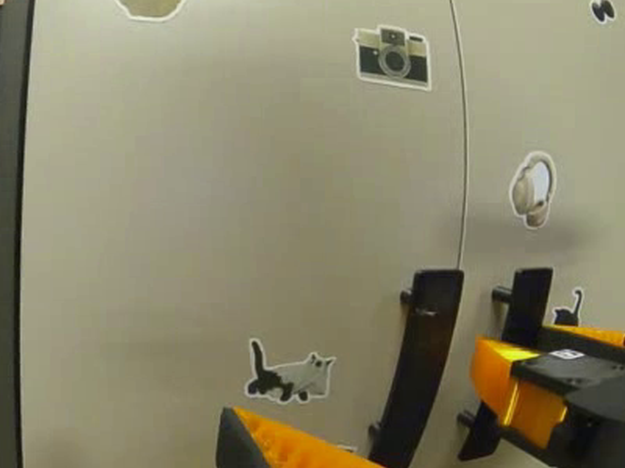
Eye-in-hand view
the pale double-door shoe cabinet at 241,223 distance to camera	10 in
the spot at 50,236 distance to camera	9 in
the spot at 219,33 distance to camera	9 in
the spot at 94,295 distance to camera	9 in
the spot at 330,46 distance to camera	10 in
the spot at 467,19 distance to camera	11 in
